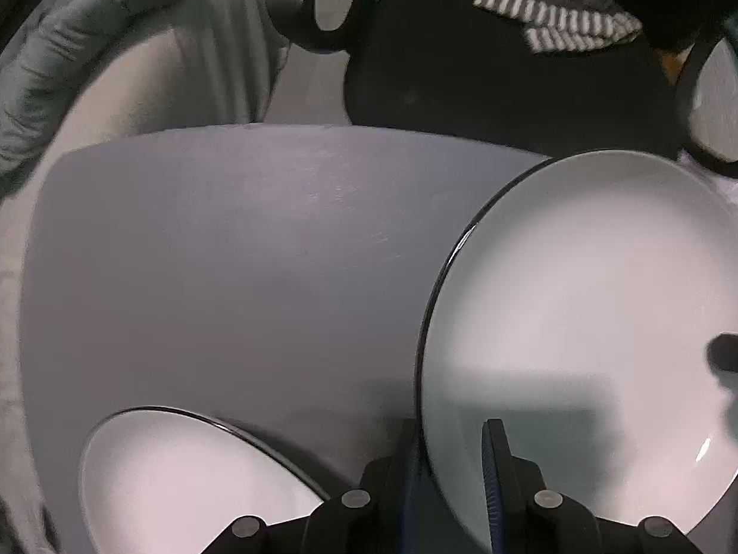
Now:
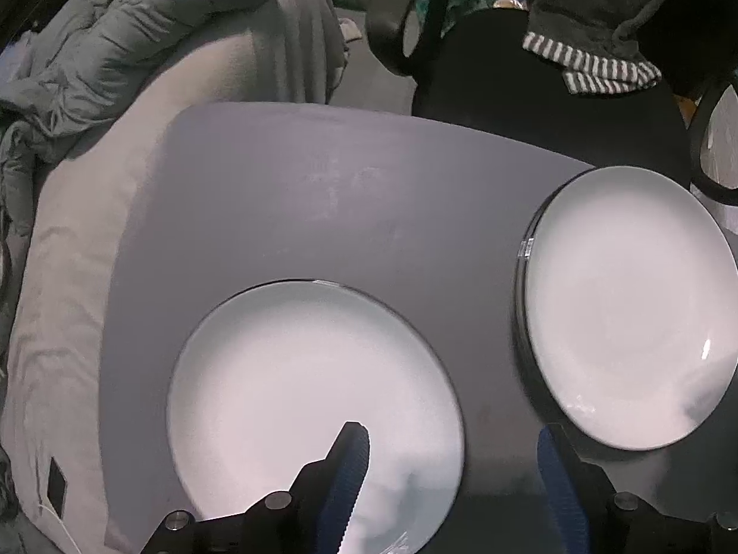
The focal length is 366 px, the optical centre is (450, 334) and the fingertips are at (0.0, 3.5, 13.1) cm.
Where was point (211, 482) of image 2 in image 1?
out of view
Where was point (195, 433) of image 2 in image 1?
[112, 529]
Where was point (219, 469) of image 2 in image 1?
out of view
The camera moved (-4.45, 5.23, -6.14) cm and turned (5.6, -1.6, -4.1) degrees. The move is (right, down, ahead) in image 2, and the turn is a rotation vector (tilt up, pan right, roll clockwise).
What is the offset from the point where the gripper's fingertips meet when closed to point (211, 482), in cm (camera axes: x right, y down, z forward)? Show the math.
In image 1: out of view, so can't triangulate
Estimated depth ~ 17.2 cm
Right of the camera ~ -14.4 cm
Down from the camera ~ 8.9 cm
From the fingertips = (right, down, depth) - fingertips = (-14.4, 8.9, 17.2) - (0.0, 3.5, 13.1) = (-14.4, 5.4, 4.1) cm
Between the fingers? no
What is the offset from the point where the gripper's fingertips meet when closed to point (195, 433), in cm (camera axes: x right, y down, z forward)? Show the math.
In image 1: (112, 529)
Lens distortion: too large to triangulate
Estimated depth ~ 17.1 cm
Right of the camera ~ -15.0 cm
Down from the camera ~ 5.8 cm
From the fingertips = (right, down, depth) - fingertips = (-15.0, 5.8, 17.1) - (0.0, 3.5, 13.1) = (-15.0, 2.3, 4.0) cm
Between the fingers? no
